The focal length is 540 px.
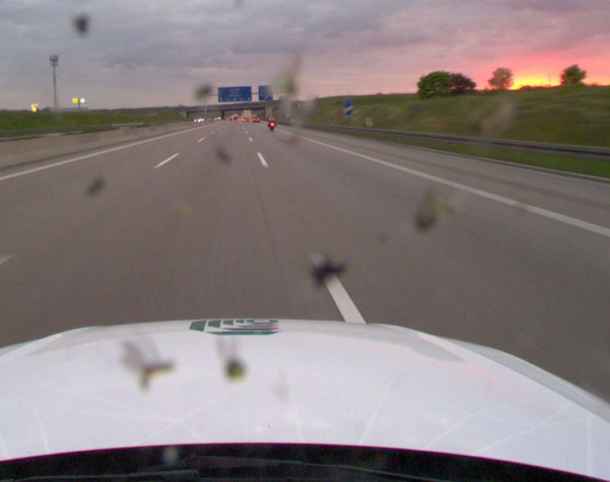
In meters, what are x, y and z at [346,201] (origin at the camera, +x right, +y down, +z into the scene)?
(0.67, -0.70, 9.86)

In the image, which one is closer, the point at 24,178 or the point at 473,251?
the point at 473,251

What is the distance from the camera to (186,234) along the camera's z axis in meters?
7.10

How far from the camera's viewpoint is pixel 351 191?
1108 centimetres

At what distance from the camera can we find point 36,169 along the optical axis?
1548cm

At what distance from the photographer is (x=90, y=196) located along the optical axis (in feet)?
33.8

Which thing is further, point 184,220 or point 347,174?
point 347,174

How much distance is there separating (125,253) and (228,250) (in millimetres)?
1161

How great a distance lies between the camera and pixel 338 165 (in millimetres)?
16603

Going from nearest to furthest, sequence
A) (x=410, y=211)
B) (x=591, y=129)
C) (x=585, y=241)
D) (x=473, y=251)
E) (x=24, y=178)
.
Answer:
(x=473, y=251), (x=585, y=241), (x=410, y=211), (x=24, y=178), (x=591, y=129)

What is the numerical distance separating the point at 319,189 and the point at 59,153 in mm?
14390

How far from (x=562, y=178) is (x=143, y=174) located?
401 inches

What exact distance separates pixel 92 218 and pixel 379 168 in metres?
9.68

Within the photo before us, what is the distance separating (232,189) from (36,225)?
4597 mm

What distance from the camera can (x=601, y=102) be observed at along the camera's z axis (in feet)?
68.7

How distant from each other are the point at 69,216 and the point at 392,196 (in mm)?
5796

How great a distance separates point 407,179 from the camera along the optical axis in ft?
44.0

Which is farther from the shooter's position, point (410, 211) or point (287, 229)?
point (410, 211)

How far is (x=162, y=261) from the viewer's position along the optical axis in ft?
19.1

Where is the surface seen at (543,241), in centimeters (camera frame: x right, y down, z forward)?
(272, -6, 698)

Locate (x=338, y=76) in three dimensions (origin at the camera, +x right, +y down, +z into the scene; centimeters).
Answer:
(282, -1368, 4552)

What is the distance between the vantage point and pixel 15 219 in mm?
7840

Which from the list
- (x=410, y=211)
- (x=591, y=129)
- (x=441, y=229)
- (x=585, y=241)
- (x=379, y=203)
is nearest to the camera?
(x=585, y=241)
